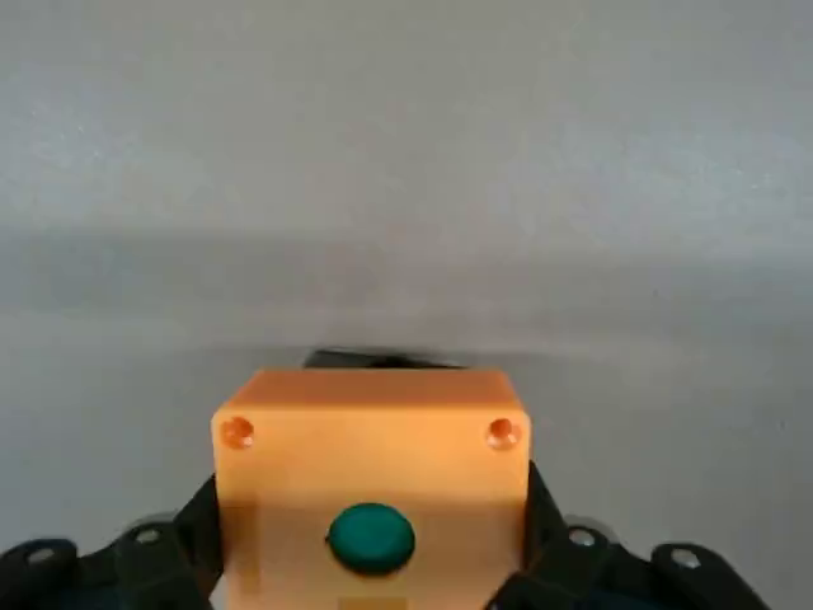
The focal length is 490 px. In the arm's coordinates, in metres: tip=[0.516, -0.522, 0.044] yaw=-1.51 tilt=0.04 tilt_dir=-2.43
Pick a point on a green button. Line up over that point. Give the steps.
Green button: pixel (369, 536)
Going straight down, the gripper lands at: (382, 471)
Offset right in the picture ~ -0.002 m
Offset up in the picture ~ 0.001 m
Picture right, in the arm's axes = (cos(yaw), sin(yaw)) = (cos(-1.51), sin(-1.51)) = (0.061, -0.998)
Picture up, in the arm's axes = (-sin(yaw), cos(yaw)) = (0.998, 0.061)
Move = offset right * picture right + offset up * picture up = -0.002 * (0.061, -0.998) + 0.001 * (0.998, 0.061) = (0.001, 0.002) m
Goal = tip + move = (0.516, -0.522) + (0.001, 0.002) = (0.517, -0.520) m
Length of the move = sqrt(0.001**2 + 0.002**2) = 0.002 m
Lined up to begin with (within 0.02 m)? 0.002 < 0.02, so yes
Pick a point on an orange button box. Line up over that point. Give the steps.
Orange button box: pixel (371, 446)
Going straight down, the gripper lands at: (382, 471)
Offset right in the picture ~ -0.001 m
Offset up in the picture ~ 0.025 m
Picture right, in the arm's axes = (cos(yaw), sin(yaw)) = (cos(-1.51), sin(-1.51)) = (0.061, -0.998)
Picture up, in the arm's axes = (-sin(yaw), cos(yaw)) = (0.998, 0.061)
Move = offset right * picture right + offset up * picture up = -0.001 * (0.061, -0.998) + 0.025 * (0.998, 0.061) = (0.025, 0.003) m
Goal = tip + move = (0.516, -0.522) + (0.025, 0.003) = (0.541, -0.519) m
Length of the move = sqrt(0.025**2 + 0.003**2) = 0.025 m
Lined up to begin with (within 0.02 m)? 0.025 >= 0.02, so no
